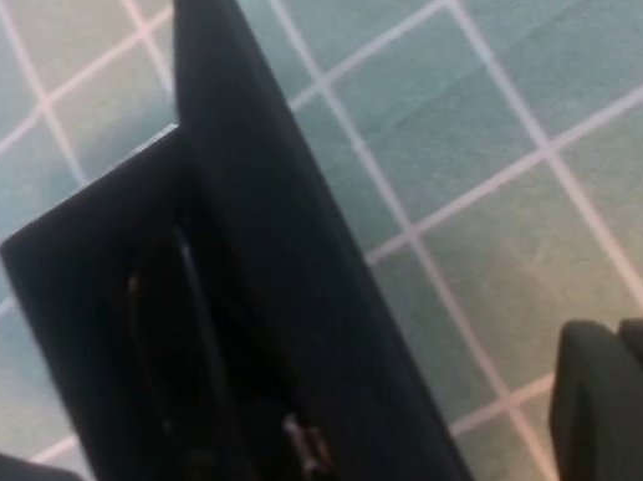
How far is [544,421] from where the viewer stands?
20.0 centimetres

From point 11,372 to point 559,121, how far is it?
0.18 m

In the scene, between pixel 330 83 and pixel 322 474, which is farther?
pixel 330 83

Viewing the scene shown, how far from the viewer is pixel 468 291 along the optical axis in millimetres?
212

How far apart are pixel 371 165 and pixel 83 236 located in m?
0.09

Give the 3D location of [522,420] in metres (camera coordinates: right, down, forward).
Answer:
(0.054, 0.048, 0.202)

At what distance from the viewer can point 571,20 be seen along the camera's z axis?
21.1cm

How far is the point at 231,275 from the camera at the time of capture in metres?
0.20

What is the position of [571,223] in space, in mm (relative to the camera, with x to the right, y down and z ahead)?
(68, -5, 204)

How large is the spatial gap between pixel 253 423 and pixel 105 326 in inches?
1.89

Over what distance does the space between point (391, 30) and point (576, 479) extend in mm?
157

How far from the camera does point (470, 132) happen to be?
217 mm

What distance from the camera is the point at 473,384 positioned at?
20.8 centimetres

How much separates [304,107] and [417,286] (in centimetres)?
6.7

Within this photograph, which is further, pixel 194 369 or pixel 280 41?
pixel 280 41

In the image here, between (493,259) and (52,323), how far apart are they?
0.12m

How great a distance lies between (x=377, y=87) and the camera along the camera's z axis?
0.751 ft

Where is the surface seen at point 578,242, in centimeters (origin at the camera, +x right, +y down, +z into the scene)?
(6.9, 0.1, 20.3)

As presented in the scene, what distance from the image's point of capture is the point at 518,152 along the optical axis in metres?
0.21

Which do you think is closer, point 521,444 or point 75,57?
point 521,444

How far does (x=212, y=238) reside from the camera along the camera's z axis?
0.20 meters
